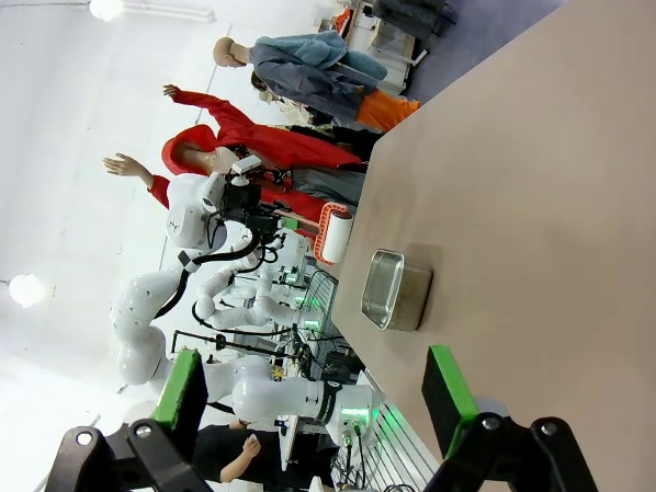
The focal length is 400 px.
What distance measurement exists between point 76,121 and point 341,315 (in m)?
4.630

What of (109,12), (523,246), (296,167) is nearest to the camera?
(523,246)

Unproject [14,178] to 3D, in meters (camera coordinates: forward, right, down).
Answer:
(3.768, -3.839, -0.855)

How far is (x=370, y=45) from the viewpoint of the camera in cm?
437.7

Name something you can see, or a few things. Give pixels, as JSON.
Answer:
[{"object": "steel pan", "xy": [392, 289]}]

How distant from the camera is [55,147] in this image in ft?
13.058

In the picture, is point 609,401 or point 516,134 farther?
point 516,134

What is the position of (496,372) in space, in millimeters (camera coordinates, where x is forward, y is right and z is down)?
(398, 186, 138)

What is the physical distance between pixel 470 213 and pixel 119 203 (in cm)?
475.7

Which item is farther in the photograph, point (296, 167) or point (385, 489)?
point (296, 167)

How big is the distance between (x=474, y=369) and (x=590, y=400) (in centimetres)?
18.7

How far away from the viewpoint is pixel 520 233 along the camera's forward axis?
0.420 metres

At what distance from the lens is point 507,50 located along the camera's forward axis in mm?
522

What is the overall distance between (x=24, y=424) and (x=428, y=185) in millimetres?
3846

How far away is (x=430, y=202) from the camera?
704 mm

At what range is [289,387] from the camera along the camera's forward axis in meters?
1.037

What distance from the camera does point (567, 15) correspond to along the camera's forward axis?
373 mm

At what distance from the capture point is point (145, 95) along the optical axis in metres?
4.392
